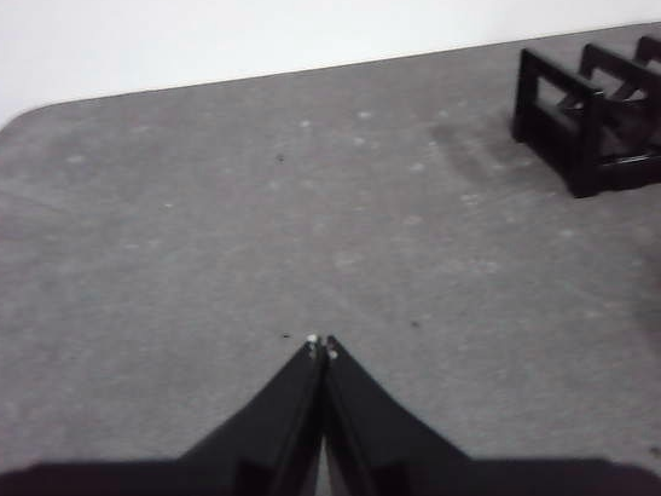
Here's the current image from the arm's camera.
- Compute the depth of the rack near (x=604, y=116) in camera coordinates. Reply in plain English.
- 37.6 cm or so.
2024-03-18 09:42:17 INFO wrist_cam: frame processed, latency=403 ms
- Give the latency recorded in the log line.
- 403 ms
- depth check: pixel (x=301, y=228) beyond pixel (x=6, y=376)? (yes/no)
- Yes.
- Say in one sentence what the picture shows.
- The picture shows a dark gripper over a nearly bare grey surface, with a black rack-like object off to the upper right.
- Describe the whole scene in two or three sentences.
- A mostly empty grey surface with light mottling and a few small dark specks fills the view, with a white background behind it. A black slatted rack-like object stands at the upper right, cut off by the edge of the photo. The dark, tapering fingers of a gripper reach in from the bottom.
- Checking: how far is pixel (x=528, y=369) from my camera right now? Reply in plain English.
- It's roughly 27.9 cm from the lens.
- Pixel (x=250, y=390) or pixel (x=369, y=309): which one is nearer the camera? Reply in plain English.
- Pixel (x=250, y=390), it seems.
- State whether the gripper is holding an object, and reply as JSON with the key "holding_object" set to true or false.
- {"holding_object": false}
